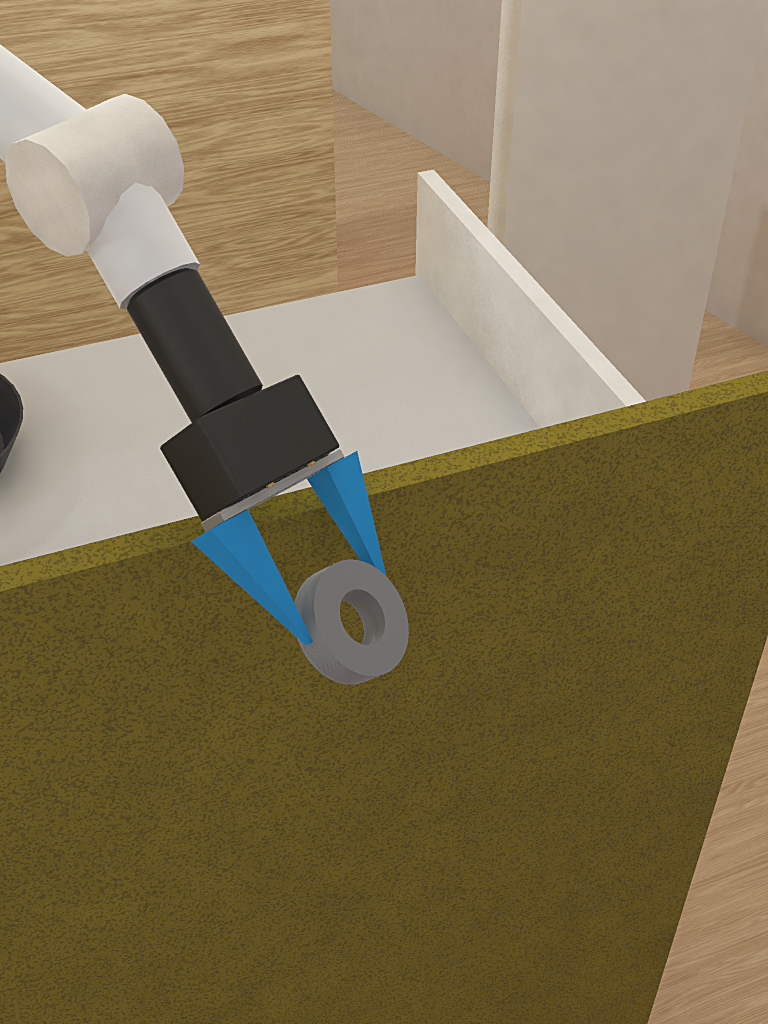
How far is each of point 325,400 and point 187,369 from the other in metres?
0.654

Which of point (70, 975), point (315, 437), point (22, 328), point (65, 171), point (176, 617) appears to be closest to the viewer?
point (65, 171)

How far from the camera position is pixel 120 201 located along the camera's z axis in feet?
2.151

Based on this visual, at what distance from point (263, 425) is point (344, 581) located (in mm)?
96

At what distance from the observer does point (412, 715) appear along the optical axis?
89.4cm

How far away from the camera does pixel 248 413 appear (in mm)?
661

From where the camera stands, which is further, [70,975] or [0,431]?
[0,431]

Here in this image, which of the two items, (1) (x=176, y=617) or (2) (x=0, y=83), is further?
(1) (x=176, y=617)

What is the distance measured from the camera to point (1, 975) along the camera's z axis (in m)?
0.907

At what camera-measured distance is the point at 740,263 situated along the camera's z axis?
2.767 meters

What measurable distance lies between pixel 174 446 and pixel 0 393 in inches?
26.65

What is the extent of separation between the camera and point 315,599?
2.175ft

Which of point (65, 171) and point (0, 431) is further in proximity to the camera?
point (0, 431)

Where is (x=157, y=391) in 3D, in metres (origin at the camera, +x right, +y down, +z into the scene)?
(-0.243, -0.129, 1.324)

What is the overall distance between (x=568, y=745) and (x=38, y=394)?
0.685 m

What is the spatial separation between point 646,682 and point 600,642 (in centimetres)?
8.5

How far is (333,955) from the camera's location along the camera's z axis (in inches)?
42.31

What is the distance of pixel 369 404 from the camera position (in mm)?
1308

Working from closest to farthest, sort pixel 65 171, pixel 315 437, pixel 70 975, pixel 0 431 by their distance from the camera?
pixel 65 171 → pixel 315 437 → pixel 70 975 → pixel 0 431

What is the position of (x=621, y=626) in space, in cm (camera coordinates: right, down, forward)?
(17.7, 8.5, 92.1)

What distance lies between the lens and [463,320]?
1.404 meters

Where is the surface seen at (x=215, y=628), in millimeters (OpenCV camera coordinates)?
(-103, 72, 759)

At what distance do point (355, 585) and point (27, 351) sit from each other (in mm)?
1228
